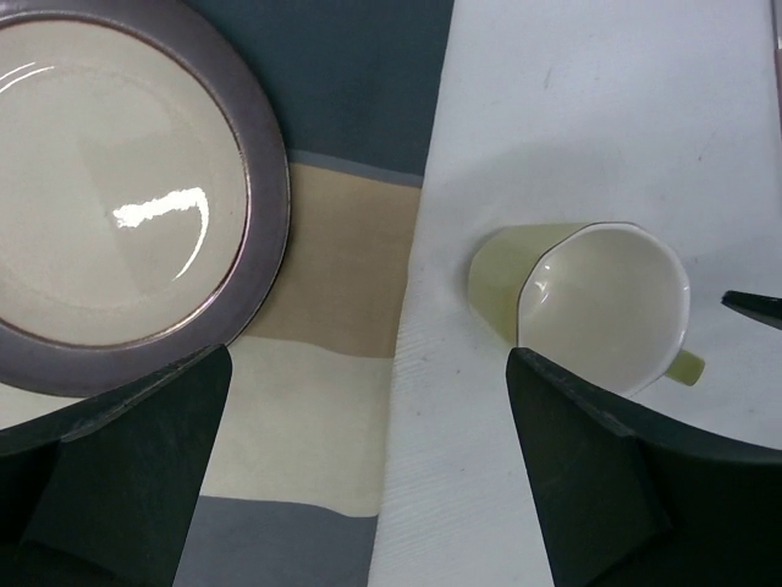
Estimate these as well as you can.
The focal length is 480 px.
Compared to the mug at <552, 296>, does the plate at <144, 192> lie to the left or the right in this wrist-camera image?
Answer:
left
To reach the mug at <552, 296> in this image, which way should the plate at <144, 192> go vertically?
Answer:
down
Is 7 cm forward too short, in the sense that the gripper's fingertips would stop short of the mug at <552, 296>? Reply YES or NO.
Answer:
YES
